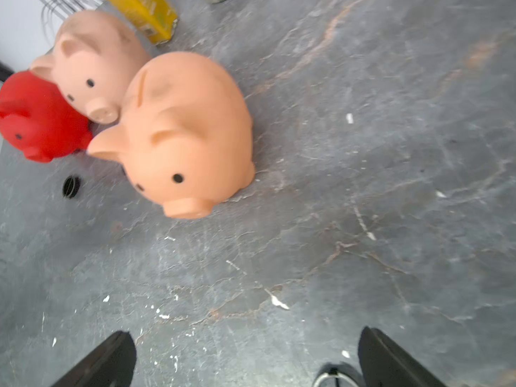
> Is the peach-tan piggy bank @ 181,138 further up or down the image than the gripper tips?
Up
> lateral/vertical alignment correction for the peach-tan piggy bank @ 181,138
Left by 4.1 cm; up by 5.7 cm
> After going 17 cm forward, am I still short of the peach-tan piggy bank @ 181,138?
No
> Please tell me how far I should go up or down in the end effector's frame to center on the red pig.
Up by 4.0 cm
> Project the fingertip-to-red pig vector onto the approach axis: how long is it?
26.3 cm
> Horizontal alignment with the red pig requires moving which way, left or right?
Left
